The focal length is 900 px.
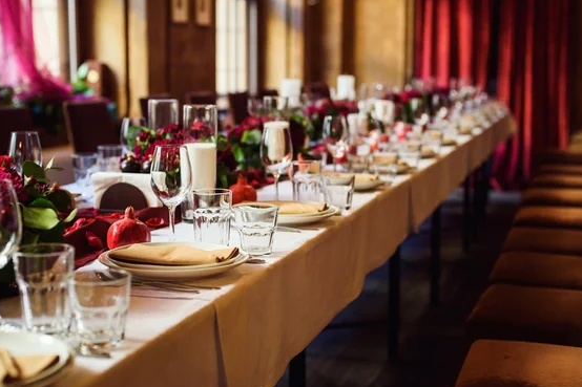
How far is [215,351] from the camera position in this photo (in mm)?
1527

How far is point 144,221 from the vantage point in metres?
2.20

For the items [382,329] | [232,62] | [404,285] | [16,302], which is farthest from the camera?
[232,62]

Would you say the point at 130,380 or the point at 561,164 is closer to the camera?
the point at 130,380

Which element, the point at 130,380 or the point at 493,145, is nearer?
the point at 130,380

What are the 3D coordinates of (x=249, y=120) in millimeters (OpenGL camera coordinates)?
(-144, 256, -3119)

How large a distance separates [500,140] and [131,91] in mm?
2801

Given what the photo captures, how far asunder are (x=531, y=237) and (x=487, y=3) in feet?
19.5

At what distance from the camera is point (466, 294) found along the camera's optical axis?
15.8ft

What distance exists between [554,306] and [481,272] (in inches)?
115

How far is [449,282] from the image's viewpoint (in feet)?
16.7

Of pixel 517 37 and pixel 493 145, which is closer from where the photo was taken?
pixel 493 145

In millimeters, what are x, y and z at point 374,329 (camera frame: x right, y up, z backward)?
(377, -617, -4056)

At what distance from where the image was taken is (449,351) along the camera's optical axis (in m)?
3.75

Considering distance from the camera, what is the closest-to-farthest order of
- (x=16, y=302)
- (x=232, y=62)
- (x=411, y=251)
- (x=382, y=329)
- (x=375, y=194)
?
(x=16, y=302), (x=375, y=194), (x=382, y=329), (x=411, y=251), (x=232, y=62)

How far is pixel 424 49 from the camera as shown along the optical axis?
9.26 m

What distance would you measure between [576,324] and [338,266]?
0.65 meters

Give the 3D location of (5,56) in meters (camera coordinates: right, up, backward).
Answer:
(-1.77, 0.85, -5.54)

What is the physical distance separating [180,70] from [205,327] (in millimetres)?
5531

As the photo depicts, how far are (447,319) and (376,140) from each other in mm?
1073

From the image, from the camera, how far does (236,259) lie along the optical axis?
5.49 ft

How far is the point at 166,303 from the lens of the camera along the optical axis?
149 cm

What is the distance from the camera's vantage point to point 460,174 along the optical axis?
4662mm
